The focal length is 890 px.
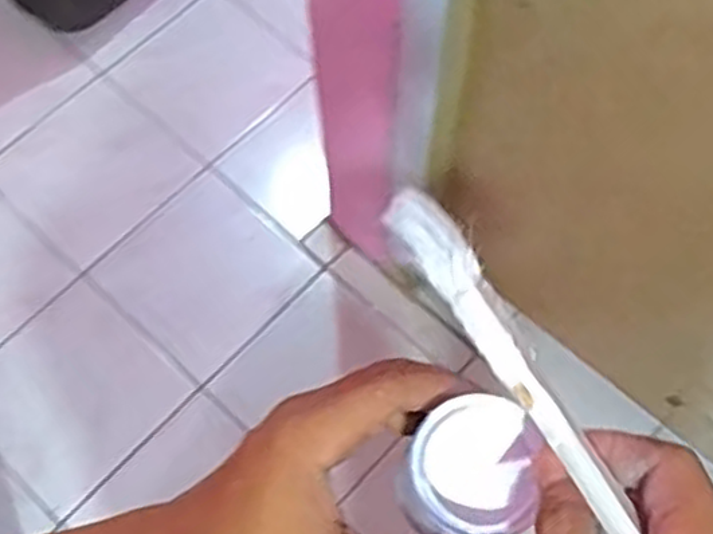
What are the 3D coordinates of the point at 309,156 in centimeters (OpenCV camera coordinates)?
(-8.9, -21.1, 169.9)

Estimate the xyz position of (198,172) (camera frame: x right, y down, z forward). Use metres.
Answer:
(-0.293, -0.175, 1.662)

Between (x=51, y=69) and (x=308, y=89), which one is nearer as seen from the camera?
(x=308, y=89)

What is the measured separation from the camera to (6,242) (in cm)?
161.9

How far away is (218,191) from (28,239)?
34.7cm

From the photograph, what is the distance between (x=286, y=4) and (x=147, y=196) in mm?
487

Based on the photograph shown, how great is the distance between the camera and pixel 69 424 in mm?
1496

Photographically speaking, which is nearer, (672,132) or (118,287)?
(672,132)

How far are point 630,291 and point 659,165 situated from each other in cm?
40.5

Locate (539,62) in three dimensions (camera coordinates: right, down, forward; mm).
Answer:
(190, -213, 920)

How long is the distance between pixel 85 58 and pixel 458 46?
1065mm

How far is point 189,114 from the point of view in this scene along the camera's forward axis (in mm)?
1770

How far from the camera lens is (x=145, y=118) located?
176.0 cm

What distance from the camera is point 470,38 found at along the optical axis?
95.5 cm

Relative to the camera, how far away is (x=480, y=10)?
920 millimetres

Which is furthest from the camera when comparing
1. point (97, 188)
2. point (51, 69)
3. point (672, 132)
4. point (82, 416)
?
point (51, 69)

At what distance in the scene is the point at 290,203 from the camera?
5.627ft

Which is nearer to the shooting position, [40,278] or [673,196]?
[673,196]

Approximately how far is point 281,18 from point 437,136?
2.684ft

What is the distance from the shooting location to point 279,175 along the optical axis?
169.2 centimetres

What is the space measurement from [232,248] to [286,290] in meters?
0.124

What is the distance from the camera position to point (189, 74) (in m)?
1.786

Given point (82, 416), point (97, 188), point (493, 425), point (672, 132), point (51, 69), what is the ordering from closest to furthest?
point (493, 425) < point (672, 132) < point (82, 416) < point (97, 188) < point (51, 69)
